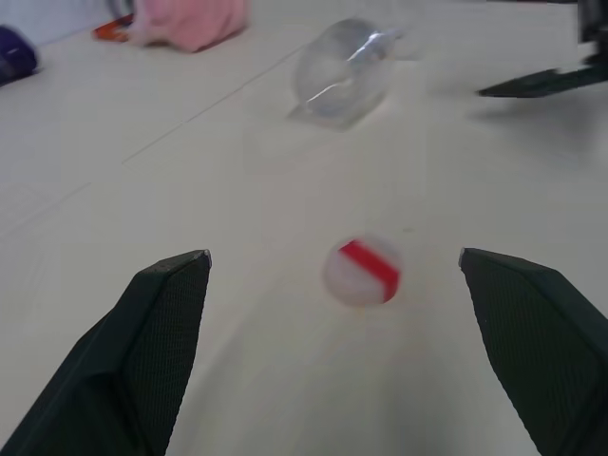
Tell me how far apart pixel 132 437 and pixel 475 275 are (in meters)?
0.08

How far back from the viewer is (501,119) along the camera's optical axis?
0.30 m

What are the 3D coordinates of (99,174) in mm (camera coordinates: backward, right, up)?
(-296, -163, 43)

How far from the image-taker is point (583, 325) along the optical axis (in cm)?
6.2

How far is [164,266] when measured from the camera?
0.08 m

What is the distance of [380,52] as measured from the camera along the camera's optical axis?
0.33m

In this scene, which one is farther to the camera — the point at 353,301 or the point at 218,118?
the point at 218,118

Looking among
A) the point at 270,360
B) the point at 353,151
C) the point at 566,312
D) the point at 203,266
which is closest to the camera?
the point at 566,312

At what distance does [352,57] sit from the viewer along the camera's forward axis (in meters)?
0.31

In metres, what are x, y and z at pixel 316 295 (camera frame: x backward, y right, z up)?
(-0.196, 0.006, -0.035)

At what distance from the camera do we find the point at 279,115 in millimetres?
344

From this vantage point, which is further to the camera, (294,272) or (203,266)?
(294,272)

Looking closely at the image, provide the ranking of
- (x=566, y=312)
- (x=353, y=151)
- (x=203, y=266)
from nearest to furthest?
1. (x=566, y=312)
2. (x=203, y=266)
3. (x=353, y=151)

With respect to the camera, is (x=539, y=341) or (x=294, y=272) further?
(x=294, y=272)

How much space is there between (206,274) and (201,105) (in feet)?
1.02

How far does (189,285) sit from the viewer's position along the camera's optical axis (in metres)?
0.09

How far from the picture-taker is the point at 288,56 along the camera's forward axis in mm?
454

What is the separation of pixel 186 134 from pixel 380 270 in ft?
0.76

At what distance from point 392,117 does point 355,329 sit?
0.689ft

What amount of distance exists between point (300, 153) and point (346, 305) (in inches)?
5.71

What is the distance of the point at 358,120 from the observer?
325mm

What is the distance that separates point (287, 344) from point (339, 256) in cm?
5.2

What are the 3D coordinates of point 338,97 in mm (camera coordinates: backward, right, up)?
(-327, 29, 114)
